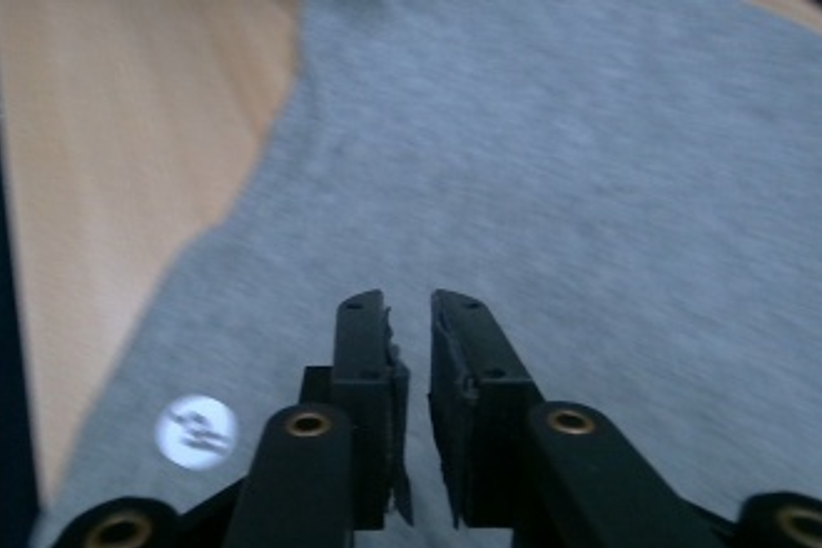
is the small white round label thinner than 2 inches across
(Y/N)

Y.

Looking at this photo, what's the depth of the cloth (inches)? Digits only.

6.6

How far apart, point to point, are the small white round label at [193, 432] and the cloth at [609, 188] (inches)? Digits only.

5.6

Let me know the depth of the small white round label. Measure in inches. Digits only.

5.5

